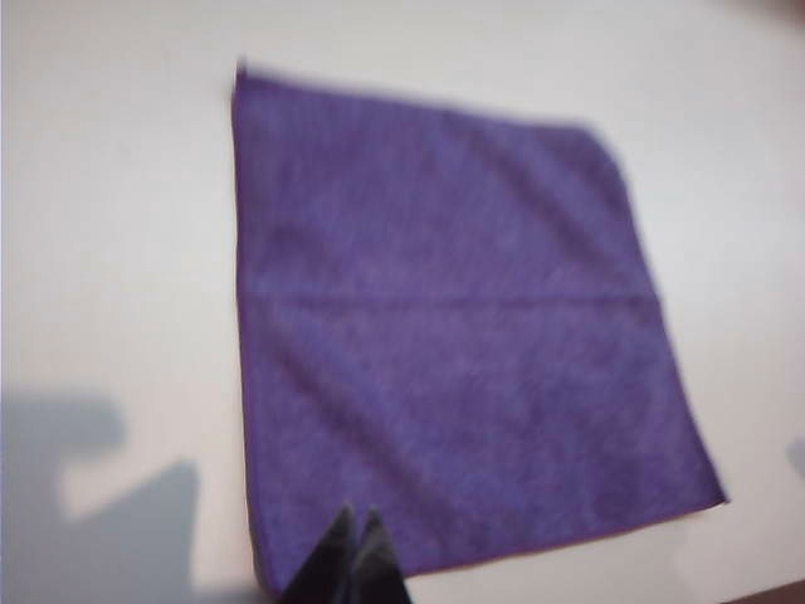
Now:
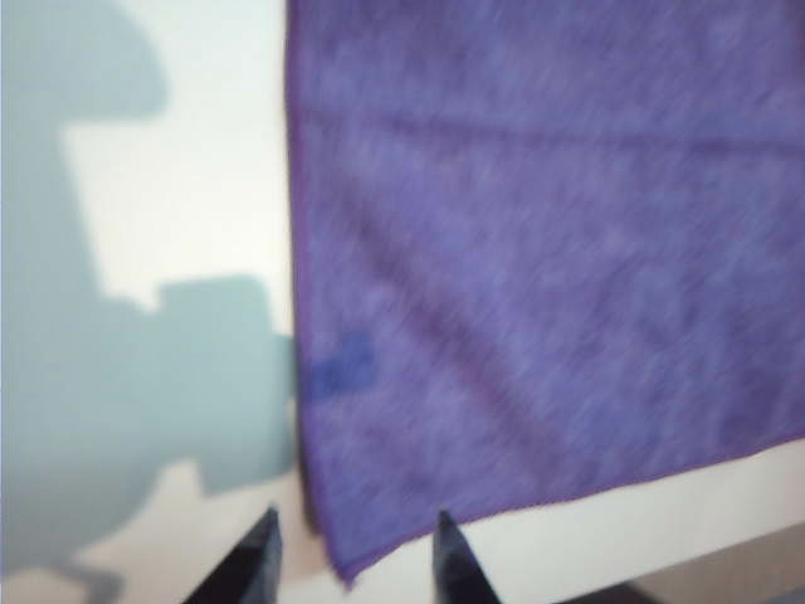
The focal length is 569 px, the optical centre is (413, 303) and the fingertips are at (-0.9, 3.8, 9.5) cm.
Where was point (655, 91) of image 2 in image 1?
[469, 274]
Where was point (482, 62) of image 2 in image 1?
[351, 266]
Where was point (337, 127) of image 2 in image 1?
[266, 306]
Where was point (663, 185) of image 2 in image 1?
[489, 328]
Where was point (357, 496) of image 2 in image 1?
[293, 548]
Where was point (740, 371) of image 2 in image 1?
[596, 455]
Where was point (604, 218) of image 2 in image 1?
[452, 350]
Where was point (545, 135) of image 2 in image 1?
[399, 302]
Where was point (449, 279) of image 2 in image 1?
[345, 388]
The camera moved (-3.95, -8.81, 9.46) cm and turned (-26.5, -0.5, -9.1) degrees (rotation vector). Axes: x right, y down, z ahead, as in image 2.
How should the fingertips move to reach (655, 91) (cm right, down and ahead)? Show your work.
Same point in image 1: (469, 274)
Lens distortion: small
Corrected for the turn = (469, 274) rotated by (26.5, 0.5, 9.1) degrees = (510, -5)
Shift in x = 510 − 655 = -145 px
Pixels from centre = 510 − 413 = 97 px
Depth = (focal length × move right − pixels from centre × move ahead) ÷ shift = (569 × (-3.95) − 97 × 9.46) ÷ (-145) = (-2247.55 − 917.62) ÷ (-145) = -3165.17 ÷ (-145) = 21.8 cm
Right of the camera = (x − centre x) × depth ÷ focal length = (655 − 413) × 21.8 ÷ 569 = 9.3 cm
Down from the camera = (y − centre y) × depth ÷ focal length = (91 − 303) × 21.8 ÷ 569 = -8.1 cm
From the fingertips = (right, down, depth) − fingertips = (9.3, -8.1, 21.8) − (-0.9, 3.8, 9.5) = (10.2, -11.9, 12.3) cm
Between the fingers? no
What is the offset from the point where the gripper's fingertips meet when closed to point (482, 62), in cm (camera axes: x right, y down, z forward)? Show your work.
Same point in image 1: (351, 266)
Lens distortion: small
Corrected for the turn = (351, 266) rotated by (26.5, 0.5, 9.1) degrees = (378, -38)
Shift in x = 378 − 482 = -104 px
Pixels from centre = 378 − 413 = -35 px
Depth = (focal length × move right − pixels from centre × move ahead) ÷ shift = (569 × (-3.95) − (-35) × 9.46) ÷ (-104) = (-2247.55 − (-331.1)) ÷ (-104) = -1916.45 ÷ (-104) = 18.4 cm
Right of the camera = (x − centre x) × depth ÷ focal length = (482 − 413) × 18.4 ÷ 569 = 2.2 cm
Down from the camera = (y − centre y) × depth ÷ focal length = (62 − 303) × 18.4 ÷ 569 = -7.8 cm
From the fingertips = (right, down, depth) − fingertips = (2.2, -7.8, 18.4) − (-0.9, 3.8, 9.5) = (3.1, -11.6, 8.9) cm
Between the fingers? no
